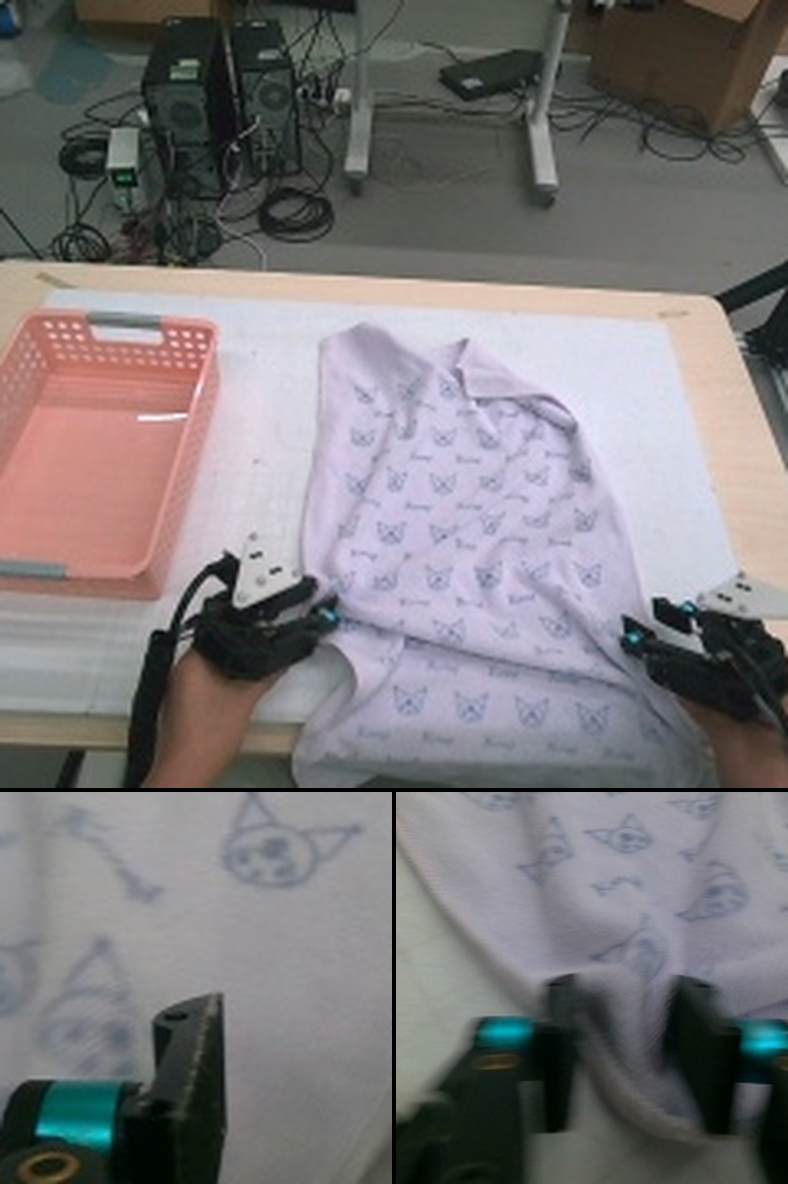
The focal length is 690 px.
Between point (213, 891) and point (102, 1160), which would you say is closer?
point (102, 1160)

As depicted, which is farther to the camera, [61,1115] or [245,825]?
[245,825]

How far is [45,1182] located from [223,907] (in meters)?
0.09

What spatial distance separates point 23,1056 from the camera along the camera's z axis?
131 millimetres

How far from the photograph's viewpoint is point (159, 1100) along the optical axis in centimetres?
7.3

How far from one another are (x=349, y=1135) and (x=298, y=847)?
66mm

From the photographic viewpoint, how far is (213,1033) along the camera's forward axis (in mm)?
91

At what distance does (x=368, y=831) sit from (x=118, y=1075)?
7.8 centimetres

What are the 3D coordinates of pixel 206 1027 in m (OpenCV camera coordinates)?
(0.002, 0.005, 0.088)

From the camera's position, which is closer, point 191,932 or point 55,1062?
point 55,1062

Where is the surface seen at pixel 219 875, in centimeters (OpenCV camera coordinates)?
(0.5, -2.4, 14.8)

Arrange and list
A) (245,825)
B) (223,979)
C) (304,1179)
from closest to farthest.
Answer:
(304,1179) < (223,979) < (245,825)

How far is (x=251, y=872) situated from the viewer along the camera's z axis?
146 mm

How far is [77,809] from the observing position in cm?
16.6

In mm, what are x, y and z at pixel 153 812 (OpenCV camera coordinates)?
(-9, -40, 161)

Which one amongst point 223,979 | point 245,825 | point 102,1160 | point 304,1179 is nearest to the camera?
point 102,1160

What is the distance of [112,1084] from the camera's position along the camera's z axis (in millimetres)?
83

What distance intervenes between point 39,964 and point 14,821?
0.140 ft

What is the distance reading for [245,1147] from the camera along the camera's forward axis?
114mm

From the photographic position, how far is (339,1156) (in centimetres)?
11.0

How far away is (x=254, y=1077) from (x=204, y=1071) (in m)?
0.04

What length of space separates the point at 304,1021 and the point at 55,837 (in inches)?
2.95

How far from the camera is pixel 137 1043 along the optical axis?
0.11 meters
